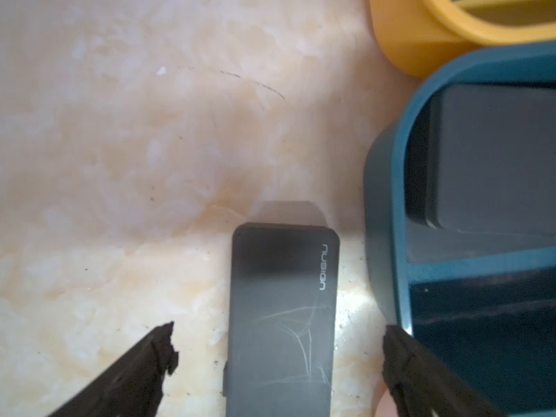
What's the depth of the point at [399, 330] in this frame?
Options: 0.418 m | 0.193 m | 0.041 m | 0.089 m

0.089 m

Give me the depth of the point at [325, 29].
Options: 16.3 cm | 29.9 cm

16.3 cm

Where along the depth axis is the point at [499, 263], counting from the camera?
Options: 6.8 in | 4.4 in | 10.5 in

6.8 in

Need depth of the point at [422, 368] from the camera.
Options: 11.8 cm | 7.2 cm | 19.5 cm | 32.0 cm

7.2 cm

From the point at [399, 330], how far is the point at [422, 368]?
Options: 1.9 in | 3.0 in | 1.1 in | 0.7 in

0.7 in

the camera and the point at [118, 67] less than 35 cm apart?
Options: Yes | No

Yes

